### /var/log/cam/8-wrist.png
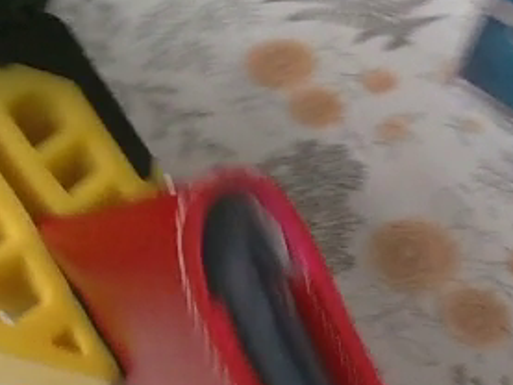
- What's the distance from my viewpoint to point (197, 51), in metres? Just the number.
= 0.430
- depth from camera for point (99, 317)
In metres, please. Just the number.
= 0.145
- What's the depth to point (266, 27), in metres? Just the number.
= 0.440
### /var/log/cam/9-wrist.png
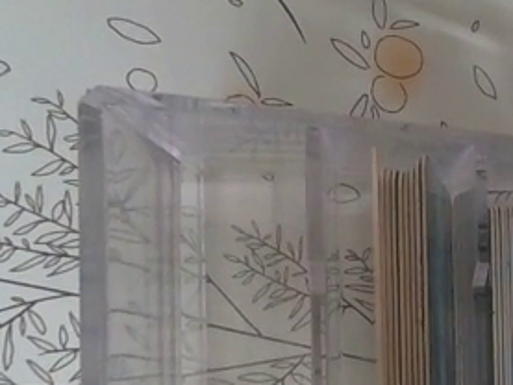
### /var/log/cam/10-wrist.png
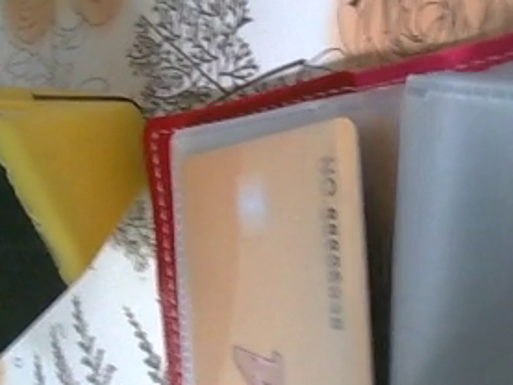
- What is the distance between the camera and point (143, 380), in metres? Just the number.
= 0.184
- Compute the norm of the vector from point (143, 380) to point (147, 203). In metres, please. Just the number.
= 0.045
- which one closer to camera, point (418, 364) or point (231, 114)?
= point (418, 364)
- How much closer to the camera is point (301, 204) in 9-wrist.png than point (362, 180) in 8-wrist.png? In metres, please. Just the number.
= 0.184
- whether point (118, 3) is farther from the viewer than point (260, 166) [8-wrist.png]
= Yes
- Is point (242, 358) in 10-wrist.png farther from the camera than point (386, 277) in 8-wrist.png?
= No
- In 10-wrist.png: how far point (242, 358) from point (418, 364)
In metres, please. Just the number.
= 0.041
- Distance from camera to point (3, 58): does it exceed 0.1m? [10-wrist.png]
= Yes
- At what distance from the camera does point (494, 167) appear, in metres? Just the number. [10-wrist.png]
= 0.089
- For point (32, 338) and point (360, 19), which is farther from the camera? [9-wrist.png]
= point (360, 19)
